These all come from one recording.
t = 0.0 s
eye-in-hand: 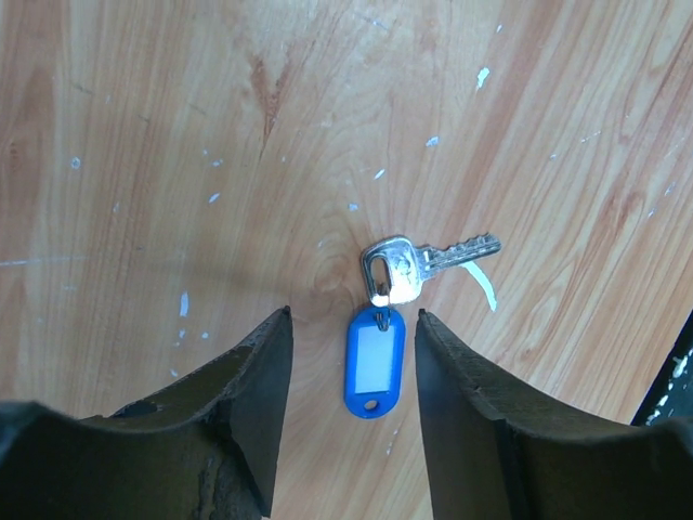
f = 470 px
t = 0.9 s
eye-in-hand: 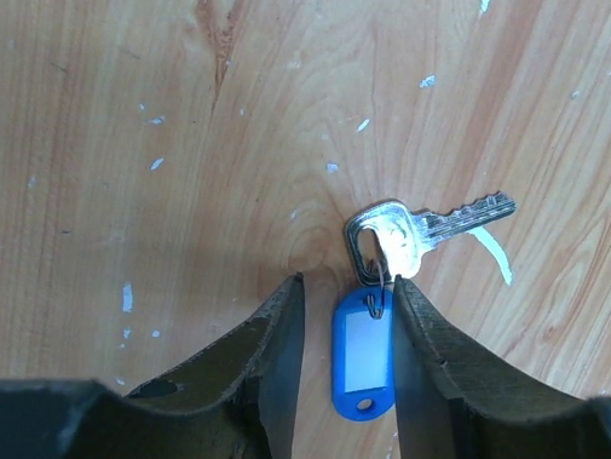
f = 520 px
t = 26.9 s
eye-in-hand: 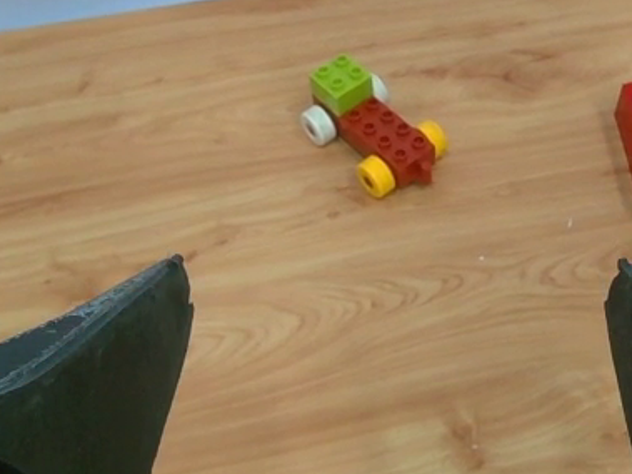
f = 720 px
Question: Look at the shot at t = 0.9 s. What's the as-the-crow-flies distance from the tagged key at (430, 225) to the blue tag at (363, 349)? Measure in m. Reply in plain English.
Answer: That's roughly 0.044 m.

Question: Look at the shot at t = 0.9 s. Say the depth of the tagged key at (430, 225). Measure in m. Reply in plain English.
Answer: It's roughly 0.153 m from the lens.

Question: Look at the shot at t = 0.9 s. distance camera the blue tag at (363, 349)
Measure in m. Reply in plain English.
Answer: About 0.163 m from the camera.

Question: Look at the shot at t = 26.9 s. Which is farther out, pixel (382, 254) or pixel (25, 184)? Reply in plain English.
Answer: Pixel (25, 184).

